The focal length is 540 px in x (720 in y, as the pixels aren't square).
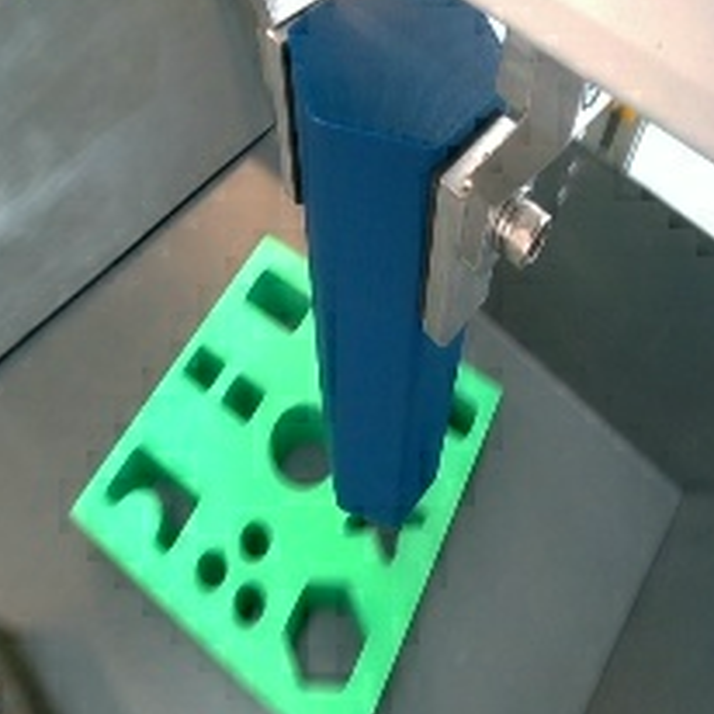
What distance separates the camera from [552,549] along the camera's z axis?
423 millimetres

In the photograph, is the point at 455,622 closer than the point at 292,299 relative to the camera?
Yes

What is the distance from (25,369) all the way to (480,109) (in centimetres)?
48.9

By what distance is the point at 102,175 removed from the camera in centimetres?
52.0

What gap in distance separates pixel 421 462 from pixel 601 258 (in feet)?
0.920

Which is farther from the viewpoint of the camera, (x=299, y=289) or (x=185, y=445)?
(x=299, y=289)

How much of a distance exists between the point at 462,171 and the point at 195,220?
1.605 feet

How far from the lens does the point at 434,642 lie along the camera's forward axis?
0.394m

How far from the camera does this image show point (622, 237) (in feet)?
1.301

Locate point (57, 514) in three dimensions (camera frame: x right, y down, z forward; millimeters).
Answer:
(-238, 94, 428)

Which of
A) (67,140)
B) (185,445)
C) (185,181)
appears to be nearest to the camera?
(185,445)

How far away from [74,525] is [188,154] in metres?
0.299

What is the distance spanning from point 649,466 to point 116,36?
0.577 metres

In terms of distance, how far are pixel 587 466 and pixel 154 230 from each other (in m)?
0.445

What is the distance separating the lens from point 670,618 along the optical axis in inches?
14.90

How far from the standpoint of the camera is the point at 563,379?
48.1cm

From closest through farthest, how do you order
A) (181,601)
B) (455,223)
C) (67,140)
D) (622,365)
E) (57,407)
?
(455,223), (181,601), (622,365), (57,407), (67,140)

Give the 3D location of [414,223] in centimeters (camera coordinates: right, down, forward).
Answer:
(1.3, -2.4, 12.7)

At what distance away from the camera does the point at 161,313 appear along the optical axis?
0.509 meters

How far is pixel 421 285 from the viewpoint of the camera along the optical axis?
0.138m

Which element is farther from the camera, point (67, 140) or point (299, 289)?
point (67, 140)

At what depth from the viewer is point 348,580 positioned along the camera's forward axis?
36.2cm

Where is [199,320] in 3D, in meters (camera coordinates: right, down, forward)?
(-0.148, -0.026, 0.507)
